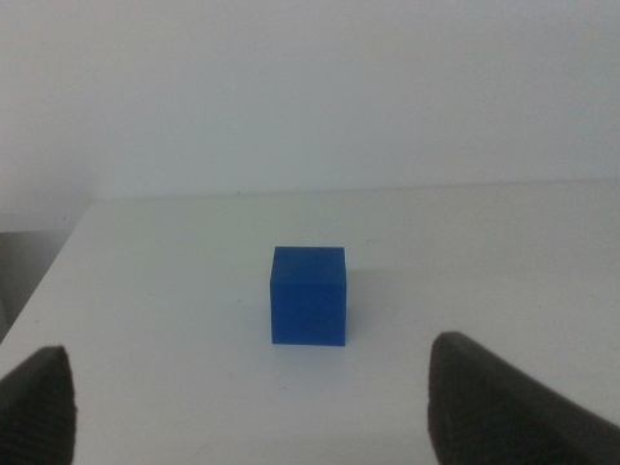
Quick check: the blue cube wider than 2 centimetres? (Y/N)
Y
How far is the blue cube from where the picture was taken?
39.0 centimetres
